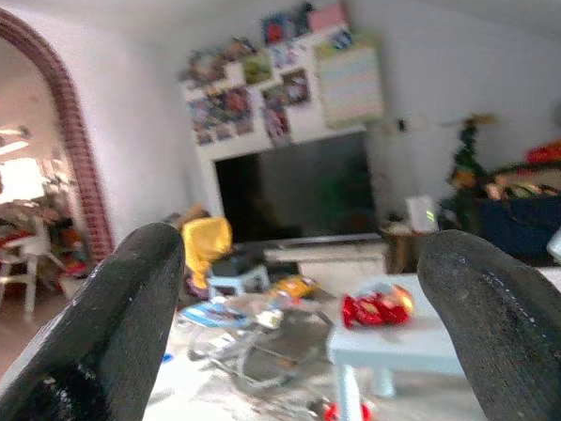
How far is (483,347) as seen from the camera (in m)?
0.077

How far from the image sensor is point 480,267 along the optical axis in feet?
0.253

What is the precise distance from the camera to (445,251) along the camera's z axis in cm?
8.8

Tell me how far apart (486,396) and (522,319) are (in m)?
0.027

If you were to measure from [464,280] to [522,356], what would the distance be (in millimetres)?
18

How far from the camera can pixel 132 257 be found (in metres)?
0.079

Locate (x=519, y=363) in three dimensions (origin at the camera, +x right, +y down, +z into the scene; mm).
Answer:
(42, 27, 67)

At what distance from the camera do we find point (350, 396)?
96.2 cm

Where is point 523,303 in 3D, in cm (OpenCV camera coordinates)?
(4.3, 1.6, 6.7)

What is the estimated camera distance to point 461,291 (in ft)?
0.269

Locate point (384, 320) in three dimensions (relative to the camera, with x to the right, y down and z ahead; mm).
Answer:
(271, 288, 989)

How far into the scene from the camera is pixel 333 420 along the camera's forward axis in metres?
1.240

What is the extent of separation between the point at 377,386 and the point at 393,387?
7.2 centimetres

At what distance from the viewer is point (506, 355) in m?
0.070

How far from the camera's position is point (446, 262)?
3.41 inches

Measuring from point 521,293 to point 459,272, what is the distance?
15 mm
